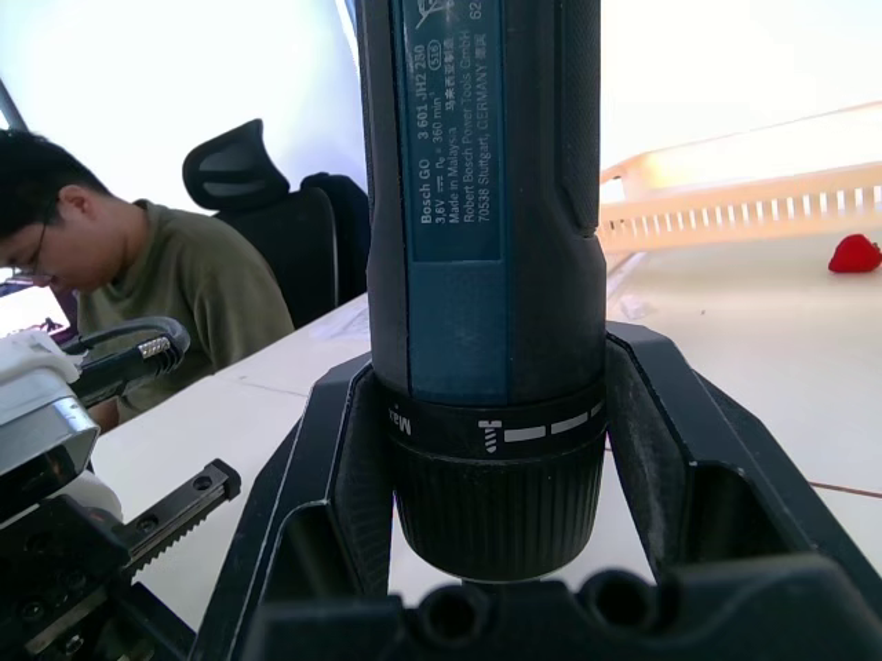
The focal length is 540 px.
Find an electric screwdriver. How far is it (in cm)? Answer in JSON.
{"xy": [483, 88], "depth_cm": 6.6}
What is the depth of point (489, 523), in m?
0.083
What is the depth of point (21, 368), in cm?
9.6
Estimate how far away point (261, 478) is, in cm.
6.6
